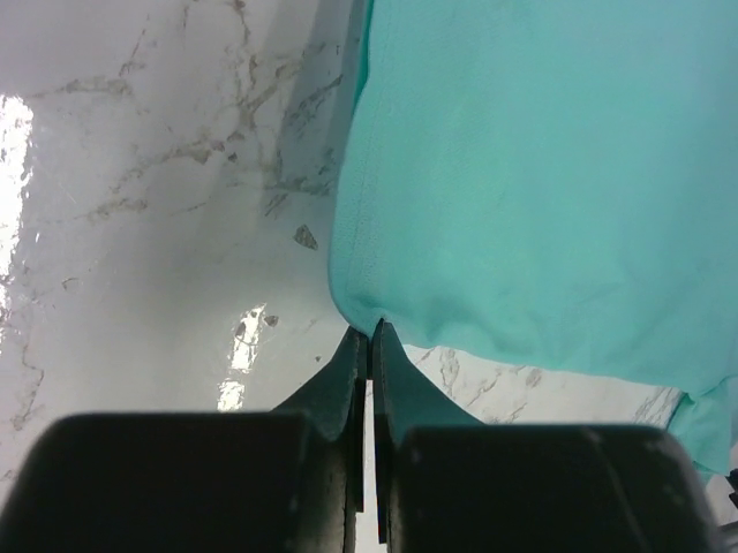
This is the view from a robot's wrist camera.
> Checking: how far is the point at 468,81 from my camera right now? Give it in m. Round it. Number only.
0.18
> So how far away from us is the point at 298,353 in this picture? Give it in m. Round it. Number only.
0.18
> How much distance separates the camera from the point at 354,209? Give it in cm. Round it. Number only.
17
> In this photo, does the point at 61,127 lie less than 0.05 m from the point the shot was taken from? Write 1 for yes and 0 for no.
0
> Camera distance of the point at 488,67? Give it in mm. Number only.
178
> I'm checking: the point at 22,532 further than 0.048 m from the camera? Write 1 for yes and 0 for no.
0
